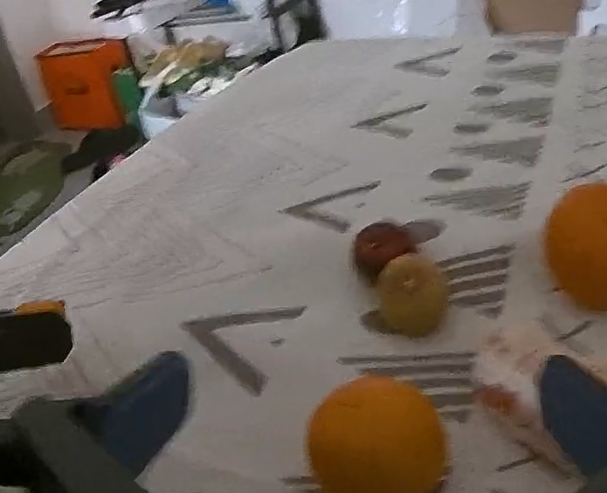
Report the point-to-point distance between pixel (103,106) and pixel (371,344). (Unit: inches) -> 91.5
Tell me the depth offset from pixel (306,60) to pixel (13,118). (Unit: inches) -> 84.1
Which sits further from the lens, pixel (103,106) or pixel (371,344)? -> pixel (103,106)
